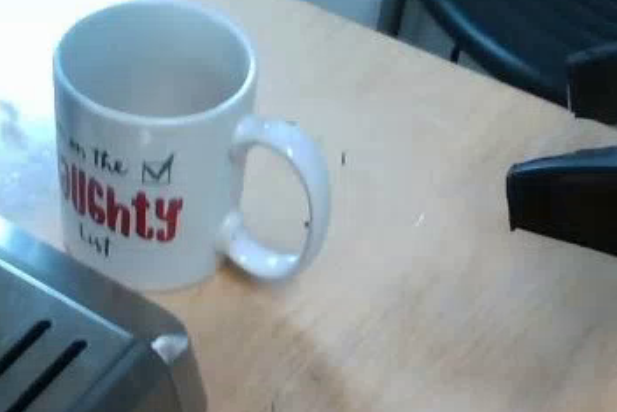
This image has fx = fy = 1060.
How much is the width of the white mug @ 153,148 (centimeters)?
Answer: approximately 10 cm
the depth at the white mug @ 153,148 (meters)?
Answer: approximately 0.40 m
